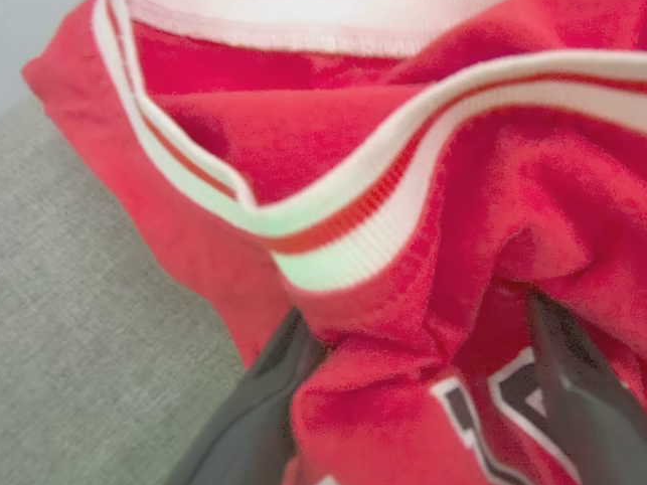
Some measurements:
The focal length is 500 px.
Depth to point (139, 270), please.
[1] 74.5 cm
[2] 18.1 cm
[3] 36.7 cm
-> 2
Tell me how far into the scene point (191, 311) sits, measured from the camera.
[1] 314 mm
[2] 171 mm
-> 2
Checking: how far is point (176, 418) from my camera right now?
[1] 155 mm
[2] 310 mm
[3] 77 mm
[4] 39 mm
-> 1
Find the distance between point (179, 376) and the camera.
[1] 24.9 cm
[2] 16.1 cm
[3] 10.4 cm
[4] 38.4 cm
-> 2
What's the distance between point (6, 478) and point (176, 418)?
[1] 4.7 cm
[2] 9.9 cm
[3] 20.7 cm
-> 1
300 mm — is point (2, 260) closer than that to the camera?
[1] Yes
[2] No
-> 1
